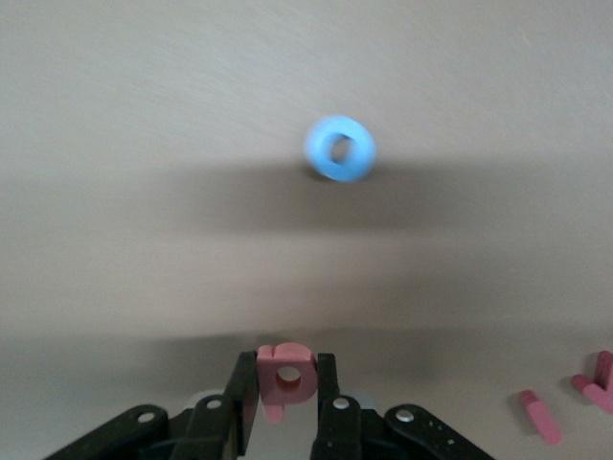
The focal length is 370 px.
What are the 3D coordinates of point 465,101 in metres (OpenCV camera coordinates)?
(0.062, -0.053, 0.147)

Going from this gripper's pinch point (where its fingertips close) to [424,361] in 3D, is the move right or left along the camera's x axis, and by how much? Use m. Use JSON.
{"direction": "right", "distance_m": 0.065}

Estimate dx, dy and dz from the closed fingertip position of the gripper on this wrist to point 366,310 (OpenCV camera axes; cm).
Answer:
(3.6, -2.8, 0.6)

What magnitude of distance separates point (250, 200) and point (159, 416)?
86mm

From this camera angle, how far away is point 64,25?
0.141 m

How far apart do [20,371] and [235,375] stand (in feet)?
0.395

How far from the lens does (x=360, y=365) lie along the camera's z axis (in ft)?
0.582

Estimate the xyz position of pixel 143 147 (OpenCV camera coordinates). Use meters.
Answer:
(-0.069, -0.036, 0.153)

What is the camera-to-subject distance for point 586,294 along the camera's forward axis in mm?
167

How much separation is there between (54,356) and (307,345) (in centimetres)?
12.3

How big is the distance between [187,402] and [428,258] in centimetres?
13.6

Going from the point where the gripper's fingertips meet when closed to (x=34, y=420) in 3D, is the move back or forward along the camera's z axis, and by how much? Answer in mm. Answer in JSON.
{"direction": "forward", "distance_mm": 23}

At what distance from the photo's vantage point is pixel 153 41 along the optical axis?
142 mm

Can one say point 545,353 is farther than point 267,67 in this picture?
Yes

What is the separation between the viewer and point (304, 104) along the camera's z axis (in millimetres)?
148

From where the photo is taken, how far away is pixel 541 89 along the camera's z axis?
5.73 inches

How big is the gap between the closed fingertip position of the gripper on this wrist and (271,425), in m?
0.041

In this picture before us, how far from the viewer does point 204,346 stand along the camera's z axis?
6.91 inches

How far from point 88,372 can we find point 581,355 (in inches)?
9.36

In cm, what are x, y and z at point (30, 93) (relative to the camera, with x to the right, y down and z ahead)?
(-11.2, -5.7, 14.8)

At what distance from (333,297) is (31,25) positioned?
0.533 feet

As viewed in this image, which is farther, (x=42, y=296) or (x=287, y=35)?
(x=42, y=296)

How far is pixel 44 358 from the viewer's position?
0.585 ft

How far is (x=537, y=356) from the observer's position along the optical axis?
0.175 metres

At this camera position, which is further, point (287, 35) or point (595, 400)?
point (595, 400)
